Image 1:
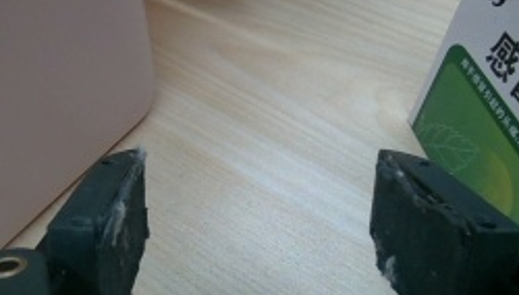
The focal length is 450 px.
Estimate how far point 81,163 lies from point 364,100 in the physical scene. About 11.8 cm.
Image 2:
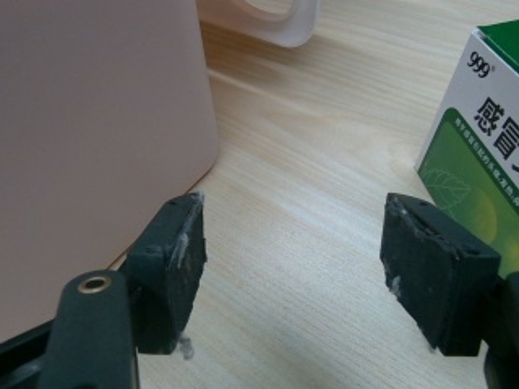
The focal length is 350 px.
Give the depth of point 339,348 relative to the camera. About 13.5 cm.
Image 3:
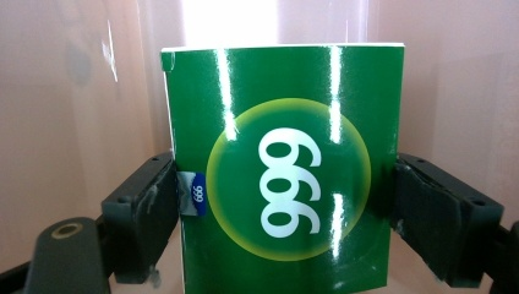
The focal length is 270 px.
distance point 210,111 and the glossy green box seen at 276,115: About 2.0 cm.
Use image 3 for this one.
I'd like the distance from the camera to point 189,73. About 7.9 cm.
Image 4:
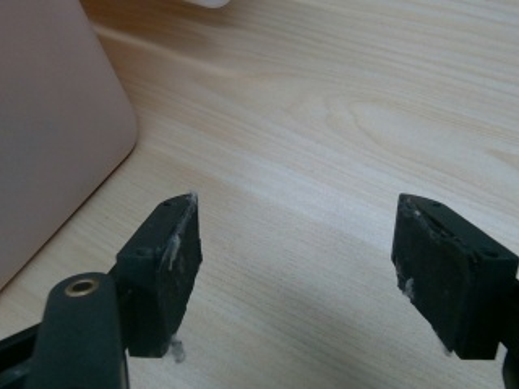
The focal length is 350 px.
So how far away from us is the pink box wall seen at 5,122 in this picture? About 11.7 cm.
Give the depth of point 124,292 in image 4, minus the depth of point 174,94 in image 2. -7.3 cm.
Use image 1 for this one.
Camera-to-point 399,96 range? About 19.9 cm.
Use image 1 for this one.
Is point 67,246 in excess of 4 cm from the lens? Yes.
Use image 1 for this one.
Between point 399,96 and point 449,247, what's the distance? About 13.4 cm.
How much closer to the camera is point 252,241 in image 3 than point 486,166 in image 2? 4.3 cm.
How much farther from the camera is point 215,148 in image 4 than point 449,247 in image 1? 10.2 cm.
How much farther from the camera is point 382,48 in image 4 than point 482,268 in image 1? 13.3 cm.
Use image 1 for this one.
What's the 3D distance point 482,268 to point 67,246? About 6.4 cm.
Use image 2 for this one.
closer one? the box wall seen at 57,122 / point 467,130 The box wall seen at 57,122.
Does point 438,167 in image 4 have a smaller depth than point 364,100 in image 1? Yes.
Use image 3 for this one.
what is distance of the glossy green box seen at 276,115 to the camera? About 8.1 cm.
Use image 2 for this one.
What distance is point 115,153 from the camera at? About 13.3 cm.
